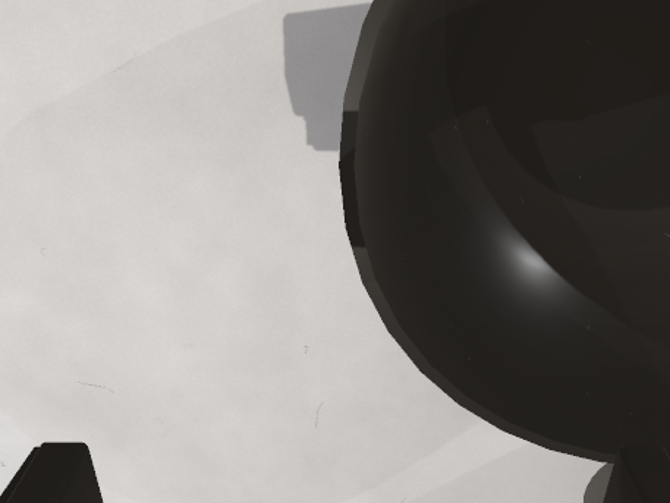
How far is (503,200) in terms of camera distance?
0.593 ft

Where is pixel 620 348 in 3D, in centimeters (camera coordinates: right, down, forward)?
(8.1, 2.7, 17.5)

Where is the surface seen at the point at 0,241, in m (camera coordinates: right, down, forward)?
(-0.109, -0.003, 0.210)

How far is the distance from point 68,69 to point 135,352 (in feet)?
0.324

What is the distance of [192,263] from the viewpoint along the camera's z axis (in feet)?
0.682

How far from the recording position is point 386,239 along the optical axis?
147 mm

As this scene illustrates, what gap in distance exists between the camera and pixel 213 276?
20.9cm

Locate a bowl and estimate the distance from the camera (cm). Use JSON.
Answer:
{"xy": [603, 169], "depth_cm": 17.8}

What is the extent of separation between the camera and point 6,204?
0.667 feet

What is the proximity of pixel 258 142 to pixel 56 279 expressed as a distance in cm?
8.7

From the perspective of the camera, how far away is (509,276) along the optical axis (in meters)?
0.178

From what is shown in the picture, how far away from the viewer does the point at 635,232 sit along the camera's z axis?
184 millimetres

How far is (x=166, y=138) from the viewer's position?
0.620 feet

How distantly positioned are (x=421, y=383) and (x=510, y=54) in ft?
0.381
